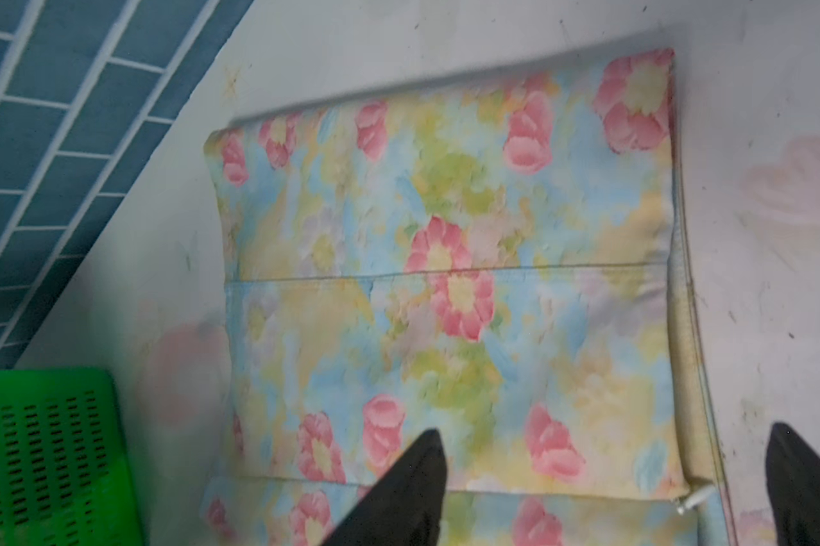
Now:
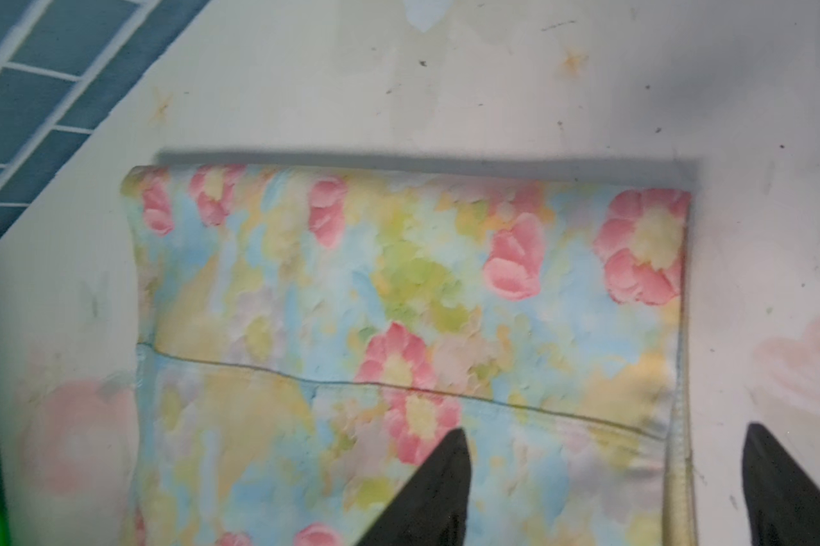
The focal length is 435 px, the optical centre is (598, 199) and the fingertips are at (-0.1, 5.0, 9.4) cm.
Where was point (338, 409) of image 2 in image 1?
[392, 298]
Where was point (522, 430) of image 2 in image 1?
[546, 286]
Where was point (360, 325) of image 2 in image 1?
[405, 223]
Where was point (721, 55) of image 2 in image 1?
out of view
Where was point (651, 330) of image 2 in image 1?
[648, 173]
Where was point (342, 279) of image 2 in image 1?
[388, 185]
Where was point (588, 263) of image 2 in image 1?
[590, 122]
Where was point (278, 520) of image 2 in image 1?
[349, 397]
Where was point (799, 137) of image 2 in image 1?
out of view
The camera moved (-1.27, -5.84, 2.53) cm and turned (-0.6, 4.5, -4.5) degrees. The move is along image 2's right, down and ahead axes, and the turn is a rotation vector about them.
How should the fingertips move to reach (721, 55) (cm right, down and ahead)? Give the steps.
Same point in image 1: out of view, so can't triangulate
Depth by eye ≈ 17.1 cm
Right of the camera ≈ 4.8 cm
Down from the camera ≈ -5.3 cm
Offset = (right, down, depth) - fingertips = (4.8, -5.3, 17.1) - (-0.1, 5.0, 9.4) = (4.9, -10.3, 7.7) cm
Is that point where the fingertips would close? no
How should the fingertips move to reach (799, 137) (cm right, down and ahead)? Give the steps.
Same point in image 1: out of view, so can't triangulate
Depth by eye ≈ 16.0 cm
Right of the camera ≈ 7.4 cm
Down from the camera ≈ -2.1 cm
Offset = (right, down, depth) - fingertips = (7.4, -2.1, 16.0) - (-0.1, 5.0, 9.4) = (7.5, -7.1, 6.6) cm
Is that point where the fingertips would close? no
